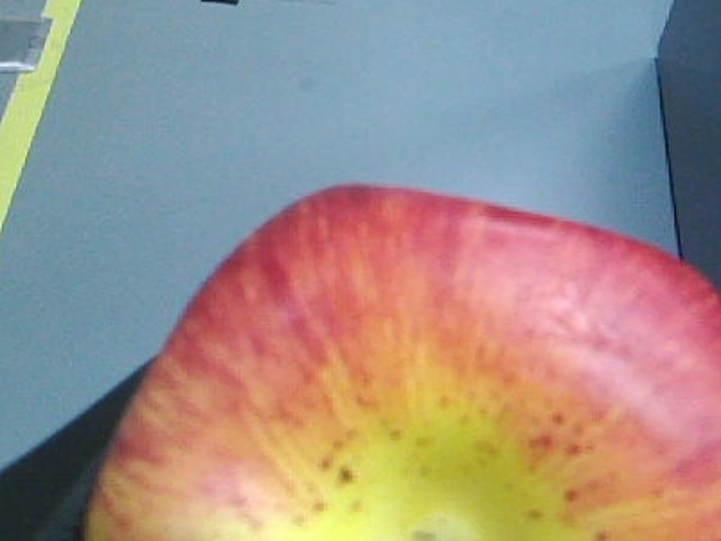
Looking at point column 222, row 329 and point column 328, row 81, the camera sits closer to point column 222, row 329.
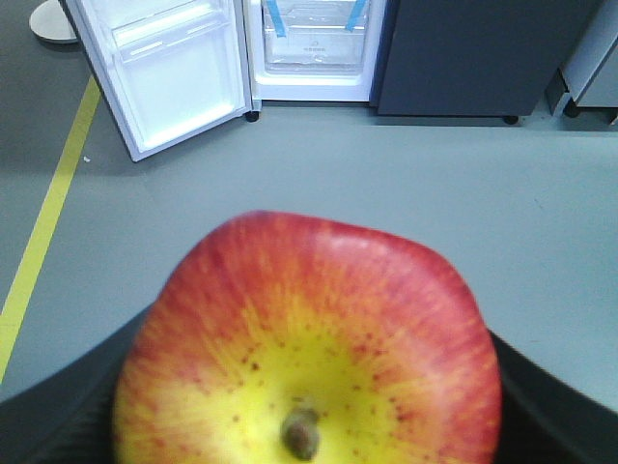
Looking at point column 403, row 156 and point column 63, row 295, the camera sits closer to point column 63, row 295.
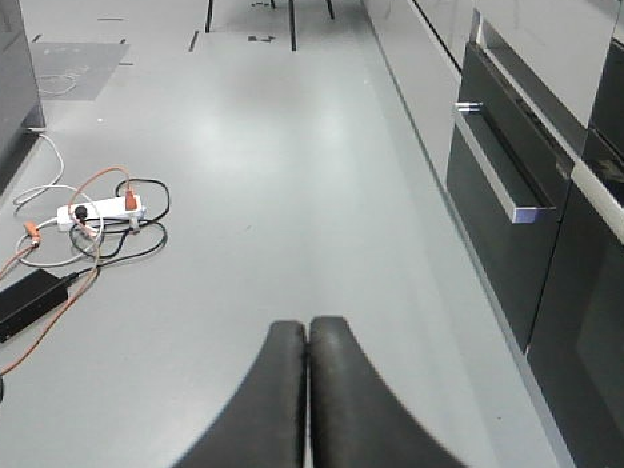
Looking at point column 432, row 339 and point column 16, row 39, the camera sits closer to point column 432, row 339.
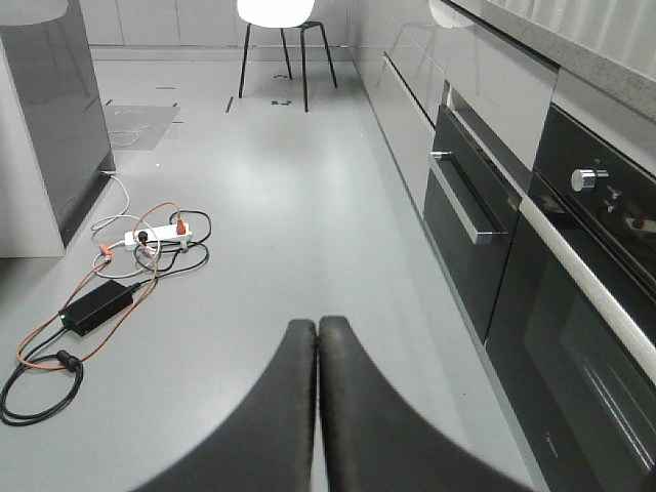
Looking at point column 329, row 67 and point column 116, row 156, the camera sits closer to point column 116, row 156.
